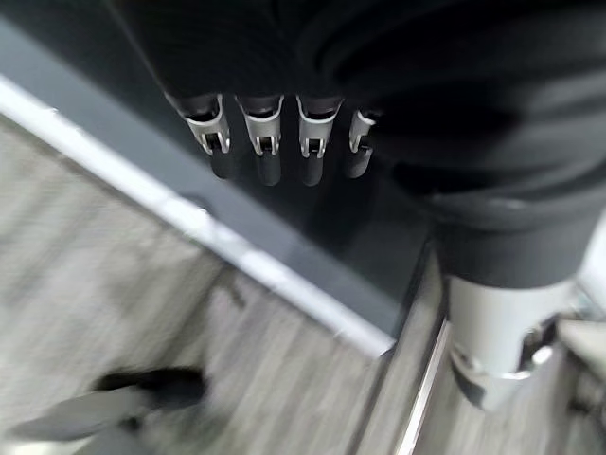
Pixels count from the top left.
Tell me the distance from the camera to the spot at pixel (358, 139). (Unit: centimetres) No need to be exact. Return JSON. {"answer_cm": 14}
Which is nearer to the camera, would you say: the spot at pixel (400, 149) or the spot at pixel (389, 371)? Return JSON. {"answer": "spot at pixel (400, 149)"}
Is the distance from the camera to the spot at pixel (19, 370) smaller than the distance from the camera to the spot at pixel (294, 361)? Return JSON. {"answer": true}
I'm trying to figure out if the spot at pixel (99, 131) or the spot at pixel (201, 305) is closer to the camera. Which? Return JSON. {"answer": "spot at pixel (99, 131)"}
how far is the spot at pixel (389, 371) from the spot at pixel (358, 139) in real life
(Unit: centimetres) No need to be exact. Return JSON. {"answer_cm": 72}
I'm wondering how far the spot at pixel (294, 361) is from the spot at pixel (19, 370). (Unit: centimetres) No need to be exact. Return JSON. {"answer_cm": 47}
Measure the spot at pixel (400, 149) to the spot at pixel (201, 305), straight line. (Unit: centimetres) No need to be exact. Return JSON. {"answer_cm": 59}
